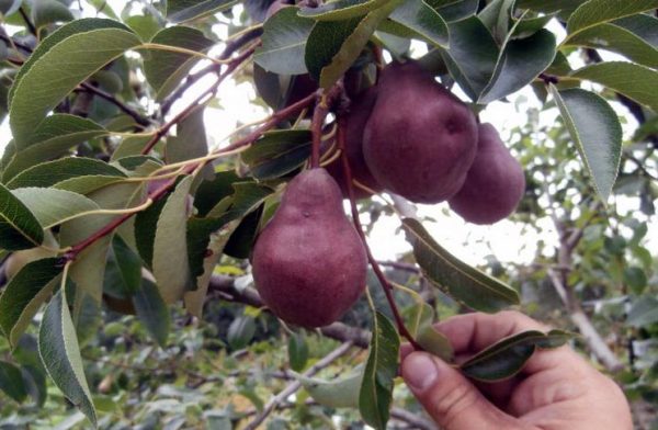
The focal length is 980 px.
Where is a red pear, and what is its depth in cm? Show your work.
Position in the image: (309, 255)
Edge pixels: (307, 326), (313, 169)
Size in the image = √((313 - 307)² + (326 - 169)²) = 157 px
Physical size ≈ 7.2 cm
Depth = focal length × physical size / size in the image = 980 × 7.2 / 157 = 44.9 cm
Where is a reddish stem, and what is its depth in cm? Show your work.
Position in the image: (190, 169)
Edge pixels: (65, 257), (313, 94)
Size in the image = √((313 - 65)² + (257 - 94)²) = 297 px
Physical size ≈ 14.7 cm
Depth = focal length × physical size / size in the image = 980 × 14.7 / 297 = 48.5 cm
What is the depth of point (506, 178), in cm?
52.4
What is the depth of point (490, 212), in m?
0.54
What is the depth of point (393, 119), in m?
0.46
